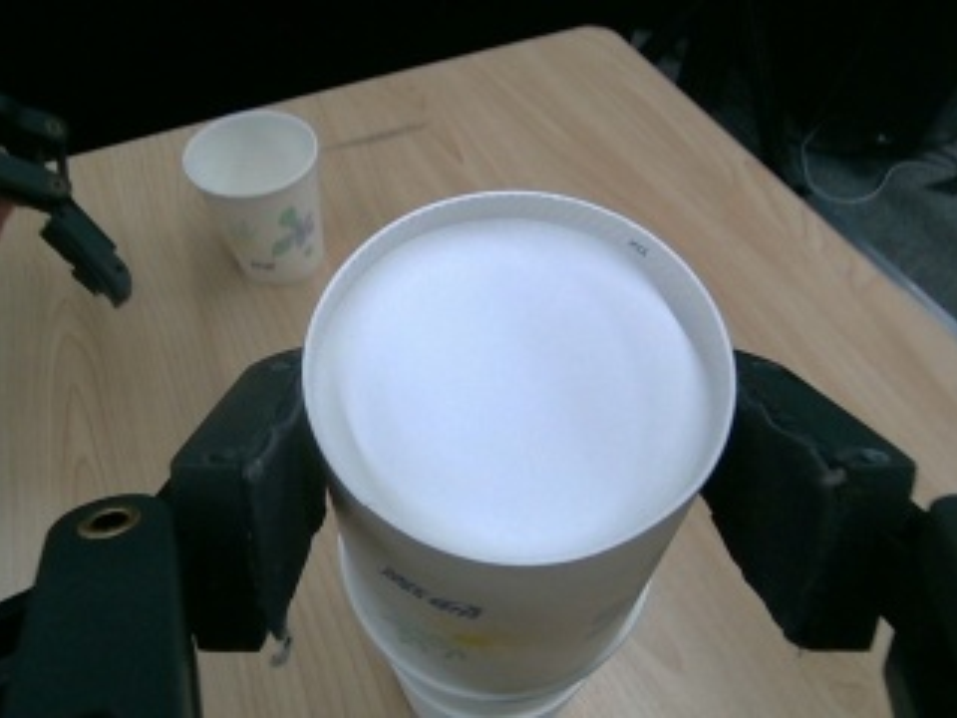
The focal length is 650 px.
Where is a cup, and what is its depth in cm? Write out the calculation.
Position in the image: (252, 154)
Edges: (249, 111), (255, 279)
Size in the image = √((255 - 249)² + (279 - 111)²) = 168 px
True size ≈ 9.5 cm
Depth = focal length × true size / size in the image = 650 × 9.5 / 168 = 36.8 cm
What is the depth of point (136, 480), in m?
0.327
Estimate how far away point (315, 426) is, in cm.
8.0
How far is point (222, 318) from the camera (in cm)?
38.6
